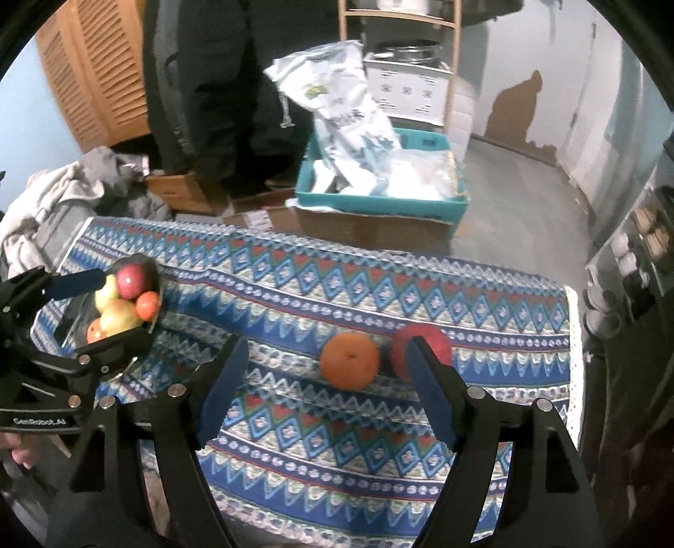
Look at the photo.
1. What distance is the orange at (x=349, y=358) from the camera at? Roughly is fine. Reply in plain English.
The orange at (x=349, y=358) sits about 10in away.
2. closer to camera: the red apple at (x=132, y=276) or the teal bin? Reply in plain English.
The red apple sits closer.
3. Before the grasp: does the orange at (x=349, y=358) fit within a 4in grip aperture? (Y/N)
Y.
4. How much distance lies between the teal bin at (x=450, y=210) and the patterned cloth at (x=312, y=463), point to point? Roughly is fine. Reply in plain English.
About 19in, straight-line.
